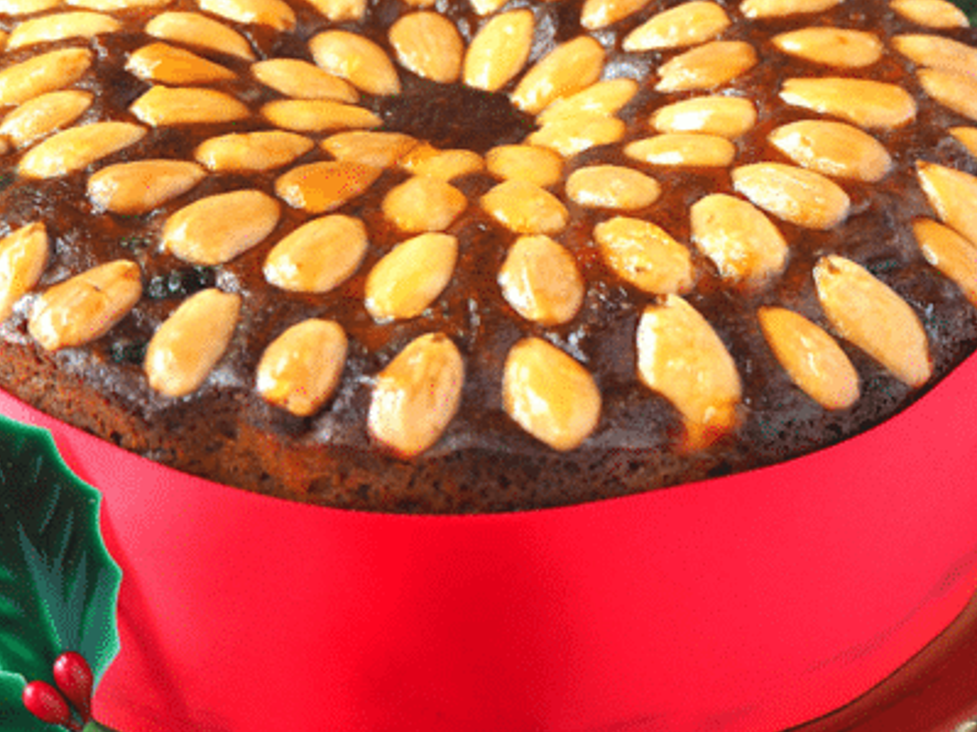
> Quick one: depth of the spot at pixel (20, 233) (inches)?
About 14.4 inches.
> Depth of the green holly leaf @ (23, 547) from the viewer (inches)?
It's roughly 13.7 inches from the lens.
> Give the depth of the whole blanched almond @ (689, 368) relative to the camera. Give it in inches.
It's about 13.6 inches away.
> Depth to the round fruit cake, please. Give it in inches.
Maybe 15.0 inches.
